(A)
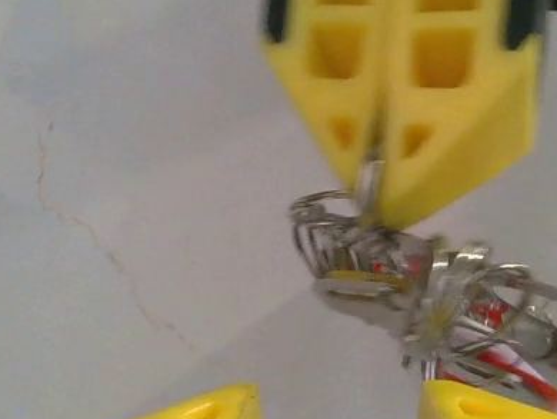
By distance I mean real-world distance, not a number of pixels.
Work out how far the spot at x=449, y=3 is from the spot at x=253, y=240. 22.8 cm
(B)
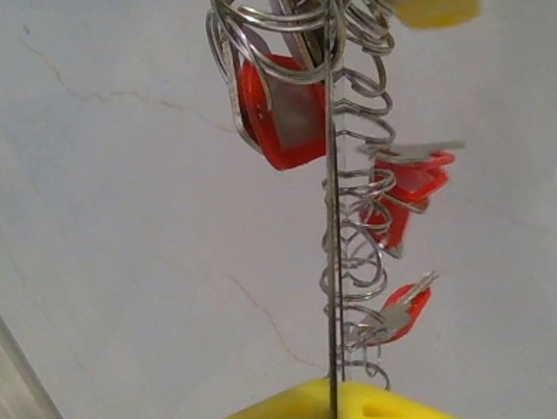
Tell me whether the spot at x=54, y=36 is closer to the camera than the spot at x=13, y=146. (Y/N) Y
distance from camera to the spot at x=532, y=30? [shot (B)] 24.8 cm
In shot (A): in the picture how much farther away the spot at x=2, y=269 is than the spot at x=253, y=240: 6.4 cm
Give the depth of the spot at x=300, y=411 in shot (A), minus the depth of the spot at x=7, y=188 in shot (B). -21.7 cm
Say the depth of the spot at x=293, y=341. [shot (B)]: 38.0 cm
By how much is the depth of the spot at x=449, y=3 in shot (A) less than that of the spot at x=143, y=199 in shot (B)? 31.1 cm
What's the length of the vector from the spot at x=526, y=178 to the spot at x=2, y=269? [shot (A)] 32.4 cm
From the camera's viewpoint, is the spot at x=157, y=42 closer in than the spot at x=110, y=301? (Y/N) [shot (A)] N
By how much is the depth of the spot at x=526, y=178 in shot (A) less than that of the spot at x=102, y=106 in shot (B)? 13.1 cm
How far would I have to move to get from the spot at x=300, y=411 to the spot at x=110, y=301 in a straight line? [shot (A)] 13.4 cm
